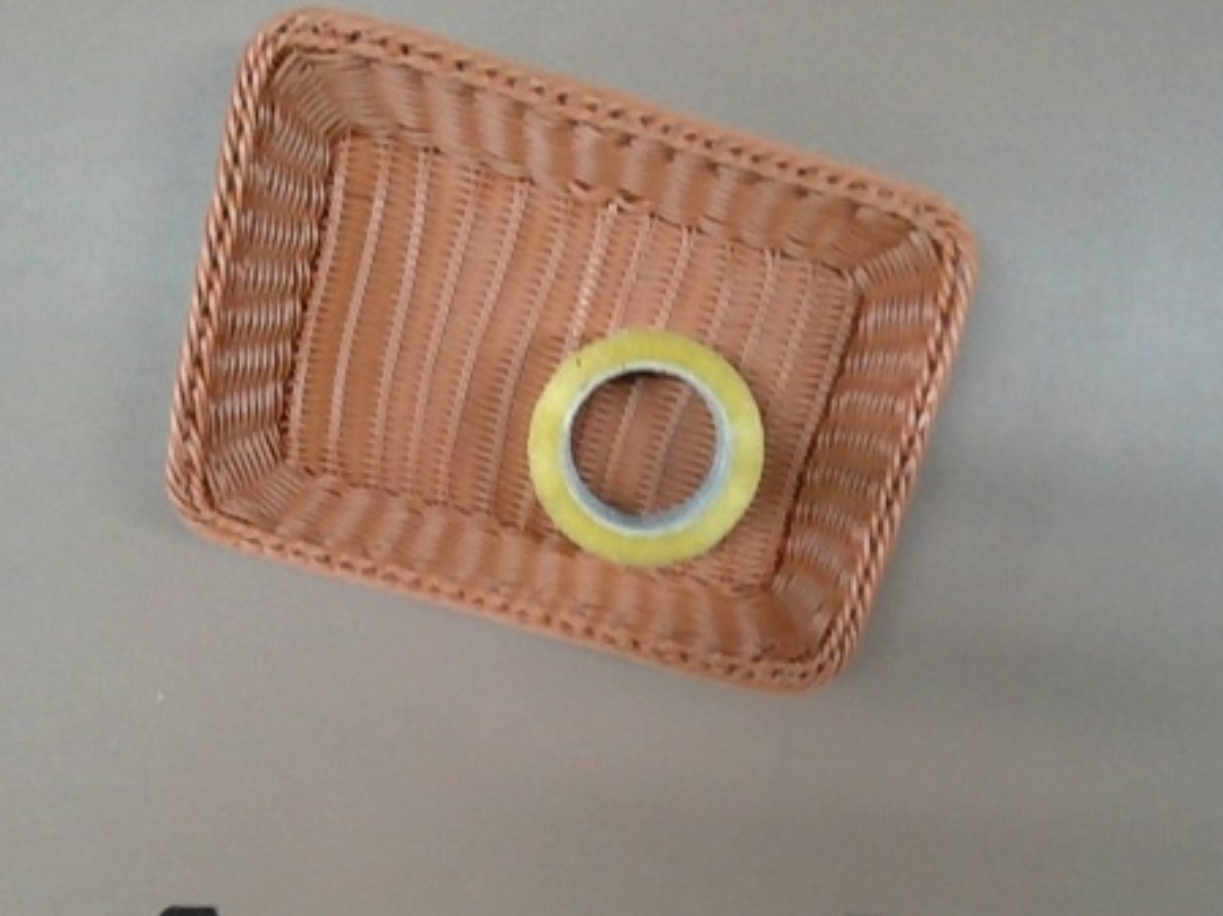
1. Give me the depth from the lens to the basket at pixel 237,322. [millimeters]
499 millimeters
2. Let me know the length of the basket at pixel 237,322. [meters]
0.346 meters
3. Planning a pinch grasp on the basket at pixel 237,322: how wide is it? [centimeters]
24.4 centimeters
